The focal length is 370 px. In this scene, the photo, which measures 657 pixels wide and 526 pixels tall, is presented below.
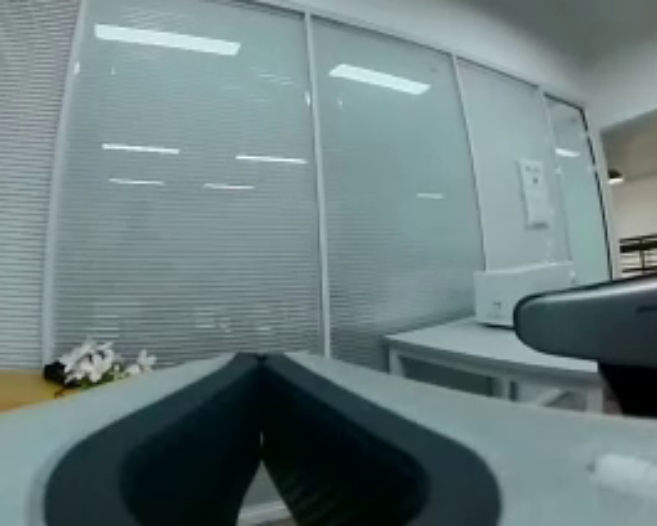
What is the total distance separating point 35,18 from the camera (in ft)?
3.45

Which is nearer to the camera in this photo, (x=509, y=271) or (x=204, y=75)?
(x=204, y=75)

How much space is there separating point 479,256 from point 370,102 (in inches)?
45.25

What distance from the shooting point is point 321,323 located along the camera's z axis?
5.637 ft

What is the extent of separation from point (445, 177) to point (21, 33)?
2328mm

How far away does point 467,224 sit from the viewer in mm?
2285

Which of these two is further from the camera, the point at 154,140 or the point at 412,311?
the point at 412,311

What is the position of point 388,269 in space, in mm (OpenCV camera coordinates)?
(298, 35, 1930)

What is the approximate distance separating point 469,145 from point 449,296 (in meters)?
1.00

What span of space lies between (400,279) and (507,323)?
1.807 ft

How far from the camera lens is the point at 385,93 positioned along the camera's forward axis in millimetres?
2015

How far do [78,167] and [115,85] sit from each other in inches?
15.29

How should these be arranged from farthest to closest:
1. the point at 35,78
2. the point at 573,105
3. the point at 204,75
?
the point at 573,105
the point at 204,75
the point at 35,78

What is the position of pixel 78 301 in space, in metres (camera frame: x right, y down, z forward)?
(-0.890, 0.178, 1.195)

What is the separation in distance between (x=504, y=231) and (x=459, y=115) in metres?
0.83

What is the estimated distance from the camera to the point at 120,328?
1276 millimetres

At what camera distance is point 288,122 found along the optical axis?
167.2 cm

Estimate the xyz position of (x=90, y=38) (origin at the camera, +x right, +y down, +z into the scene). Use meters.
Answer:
(-0.992, -0.919, 1.183)

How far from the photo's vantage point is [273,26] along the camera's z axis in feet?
5.43

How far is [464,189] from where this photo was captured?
7.546 ft

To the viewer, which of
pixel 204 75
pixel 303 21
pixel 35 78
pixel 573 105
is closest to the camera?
pixel 35 78

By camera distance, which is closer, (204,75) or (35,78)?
(35,78)

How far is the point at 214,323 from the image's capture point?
146.5 cm
